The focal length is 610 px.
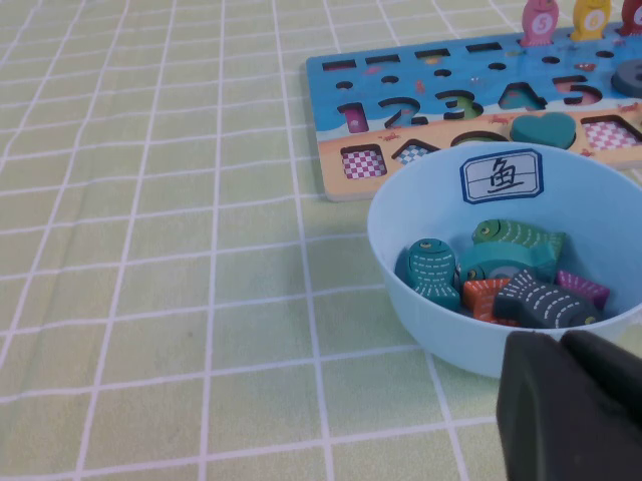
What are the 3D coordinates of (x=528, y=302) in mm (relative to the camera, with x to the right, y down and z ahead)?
(83, 22, 248)

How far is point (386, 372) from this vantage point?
0.262 meters

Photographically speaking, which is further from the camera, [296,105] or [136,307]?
[296,105]

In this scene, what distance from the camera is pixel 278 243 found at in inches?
13.00

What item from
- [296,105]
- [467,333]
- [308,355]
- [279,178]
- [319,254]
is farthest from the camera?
[296,105]

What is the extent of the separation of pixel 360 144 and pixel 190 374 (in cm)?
18.8

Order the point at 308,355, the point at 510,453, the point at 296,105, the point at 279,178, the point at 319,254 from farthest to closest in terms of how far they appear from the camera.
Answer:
the point at 296,105 > the point at 279,178 > the point at 319,254 > the point at 308,355 > the point at 510,453

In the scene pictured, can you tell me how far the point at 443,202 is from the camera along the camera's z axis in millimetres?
309

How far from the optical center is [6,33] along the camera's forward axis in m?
0.596

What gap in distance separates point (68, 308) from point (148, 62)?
0.922 feet

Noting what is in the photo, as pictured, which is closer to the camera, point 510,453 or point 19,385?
point 510,453

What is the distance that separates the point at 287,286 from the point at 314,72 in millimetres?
222

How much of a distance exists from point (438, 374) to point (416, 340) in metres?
0.017

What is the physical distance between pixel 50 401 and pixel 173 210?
132mm

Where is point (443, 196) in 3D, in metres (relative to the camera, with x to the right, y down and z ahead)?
(0.061, -0.025, 0.307)

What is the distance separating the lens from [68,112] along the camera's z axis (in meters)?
0.461

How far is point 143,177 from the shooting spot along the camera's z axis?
388mm

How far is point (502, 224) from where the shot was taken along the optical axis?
30.4 centimetres

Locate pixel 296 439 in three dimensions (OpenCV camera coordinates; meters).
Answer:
(-0.010, 0.076, 0.241)

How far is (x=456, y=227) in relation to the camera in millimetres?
315

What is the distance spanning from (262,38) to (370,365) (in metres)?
0.365

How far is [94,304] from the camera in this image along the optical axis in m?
0.307

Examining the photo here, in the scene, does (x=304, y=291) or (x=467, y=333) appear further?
(x=304, y=291)
